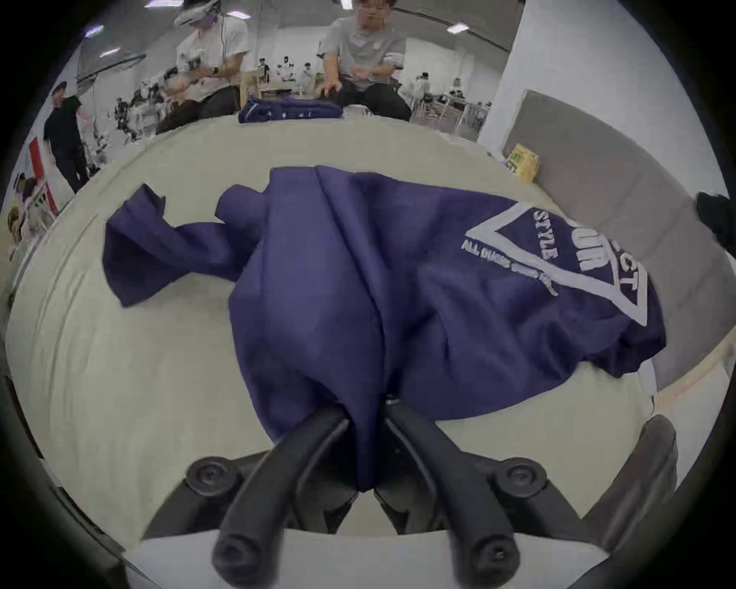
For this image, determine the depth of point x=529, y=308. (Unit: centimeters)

16.2 centimeters.

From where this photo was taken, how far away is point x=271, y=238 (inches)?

4.5 inches.

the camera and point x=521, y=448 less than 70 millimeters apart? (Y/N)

N.

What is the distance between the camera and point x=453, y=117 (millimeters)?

4396 millimeters.

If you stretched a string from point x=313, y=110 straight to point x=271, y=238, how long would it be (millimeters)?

679 millimeters.

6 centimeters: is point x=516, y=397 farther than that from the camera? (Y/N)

Y.

